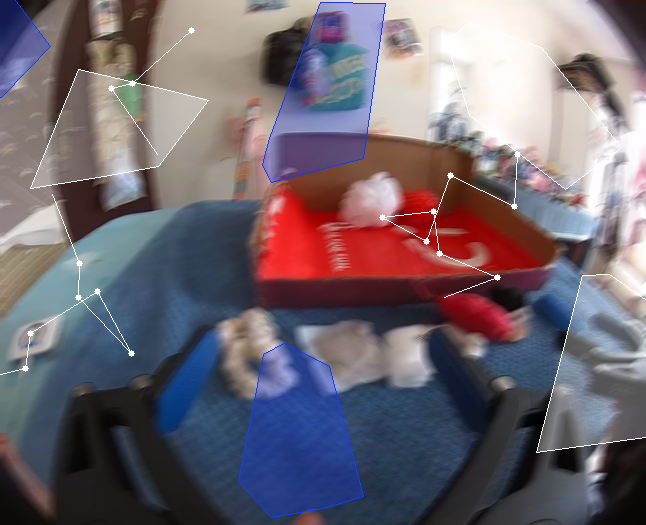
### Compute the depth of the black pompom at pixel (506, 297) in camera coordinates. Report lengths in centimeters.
18.3

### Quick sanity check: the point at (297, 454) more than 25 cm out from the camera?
No

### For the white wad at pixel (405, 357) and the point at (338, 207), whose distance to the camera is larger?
point at (338, 207)

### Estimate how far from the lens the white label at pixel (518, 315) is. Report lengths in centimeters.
17.4

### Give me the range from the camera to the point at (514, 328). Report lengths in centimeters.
17.6

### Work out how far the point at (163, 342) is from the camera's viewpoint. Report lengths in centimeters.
15.7

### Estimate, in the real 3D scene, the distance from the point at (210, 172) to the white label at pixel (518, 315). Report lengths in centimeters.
153.2

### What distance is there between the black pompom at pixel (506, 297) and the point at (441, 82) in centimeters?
155.3

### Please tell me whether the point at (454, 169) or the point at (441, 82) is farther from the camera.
point at (441, 82)

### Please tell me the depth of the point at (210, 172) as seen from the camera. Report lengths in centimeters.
132.6

